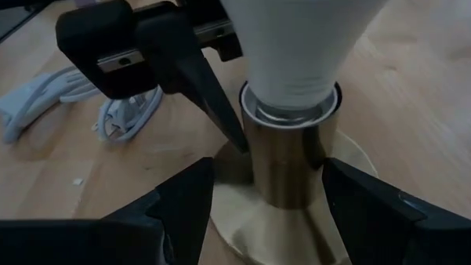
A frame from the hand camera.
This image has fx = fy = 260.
> Compute the up-down displacement of the white frosted pear-shaped lightbulb from the gripper's pointing axis in the gripper's own frame. Measure in inches. Round it. Use a full sentence.
Seen from the wrist camera, the white frosted pear-shaped lightbulb sits off the gripper axis vertically, at 2 inches up.
